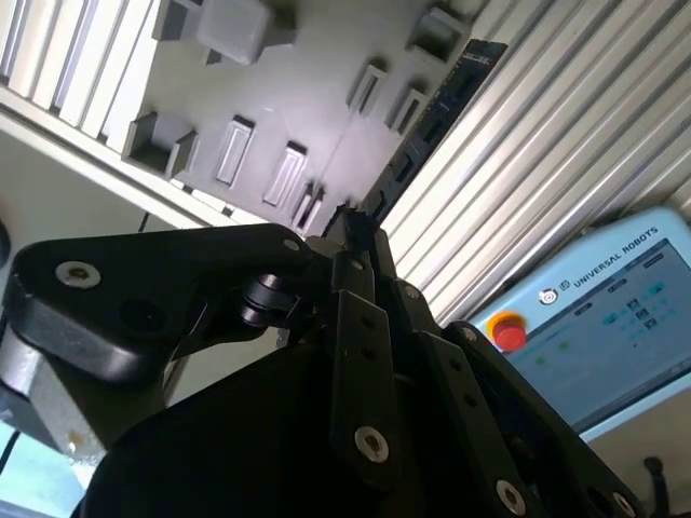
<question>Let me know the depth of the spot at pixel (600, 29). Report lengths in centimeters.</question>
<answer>Roughly 31.8 cm.</answer>
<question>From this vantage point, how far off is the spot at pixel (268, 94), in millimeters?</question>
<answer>Roughly 335 mm from the viewpoint.</answer>
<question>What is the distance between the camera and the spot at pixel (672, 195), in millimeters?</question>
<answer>About 379 mm.</answer>
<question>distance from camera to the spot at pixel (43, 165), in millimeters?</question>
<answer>The depth is 375 mm.</answer>
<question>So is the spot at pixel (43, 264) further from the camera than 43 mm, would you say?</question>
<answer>yep</answer>
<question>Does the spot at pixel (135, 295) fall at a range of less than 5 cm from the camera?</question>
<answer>nope</answer>
